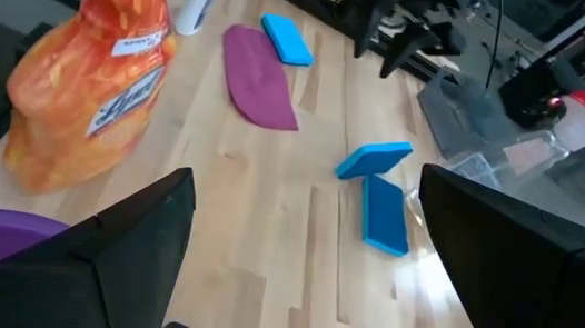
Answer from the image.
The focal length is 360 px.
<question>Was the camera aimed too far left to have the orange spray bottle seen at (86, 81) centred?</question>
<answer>no</answer>
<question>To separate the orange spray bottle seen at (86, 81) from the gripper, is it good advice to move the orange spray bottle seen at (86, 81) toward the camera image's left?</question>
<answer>yes</answer>
